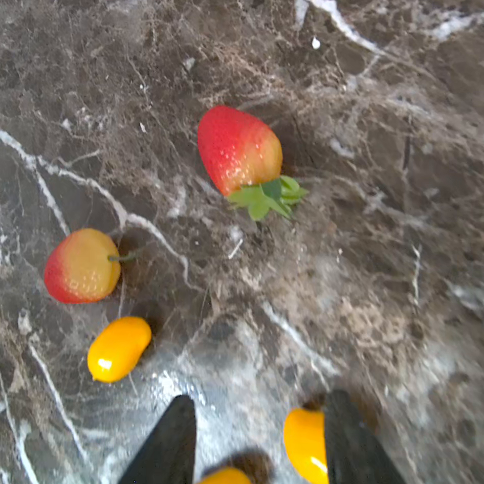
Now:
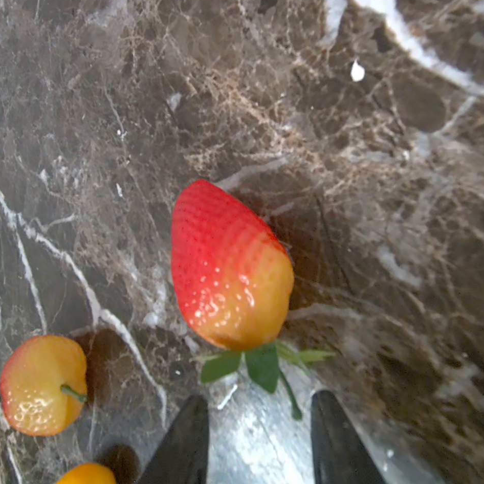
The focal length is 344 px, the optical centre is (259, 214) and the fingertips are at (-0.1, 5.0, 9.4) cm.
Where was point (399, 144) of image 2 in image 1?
[340, 82]
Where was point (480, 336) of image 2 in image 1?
[384, 177]
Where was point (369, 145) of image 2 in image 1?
[324, 84]
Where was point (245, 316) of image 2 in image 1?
[259, 167]
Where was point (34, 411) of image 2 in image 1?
[86, 278]
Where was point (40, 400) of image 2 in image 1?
[91, 269]
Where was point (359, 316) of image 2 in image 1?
[321, 179]
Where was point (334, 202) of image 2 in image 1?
[304, 117]
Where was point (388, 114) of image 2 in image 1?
[334, 66]
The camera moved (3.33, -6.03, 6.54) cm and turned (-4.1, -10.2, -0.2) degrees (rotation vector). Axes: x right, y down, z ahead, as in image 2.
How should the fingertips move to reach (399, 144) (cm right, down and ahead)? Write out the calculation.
Same point in image 1: (340, 82)
Lens distortion: small, but non-square pixels can throw off triangulation
Depth ≈ 10.8 cm
Right of the camera = (x - centre x) * depth / focal length = (399 - 259) * 10.8 / 344 = 4.4 cm
Down from the camera = (y - centre y) * depth / focal length = (144 - 214) * 10.8 / 344 = -2.2 cm
From the fingertips = (right, down, depth) - fingertips = (4.4, -2.2, 10.8) - (-0.1, 5.0, 9.4) = (4.5, -7.2, 1.4) cm
Between the fingers? no
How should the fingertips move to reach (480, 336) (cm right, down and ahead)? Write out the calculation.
Same point in image 1: (384, 177)
Lens distortion: small
Corrected for the turn = (384, 177) rotated by (4.1, 10.2, 0.2) degrees = (461, 148)
Parallax in y = 148 - 336 = -188 px
Pixels from centre = 148 - 214 = -66 px
Depth = (focal length * move down - pixels from centre * move ahead) / parallax = (344 * (-6.03) - (-66) * 6.54) / (-188) = (-2074.32 - (-431.64)) / (-188) = -1642.68 / (-188) = 8.7 cm
Right of the camera ≈ 5.6 cm
Down from the camera ≈ 2.9 cm
From the fingertips = (right, down, depth) - fingertips = (5.6, 2.9, 8.7) - (-0.1, 5.0, 9.4) = (5.7, -2.1, -0.7) cm
Between the fingers? no
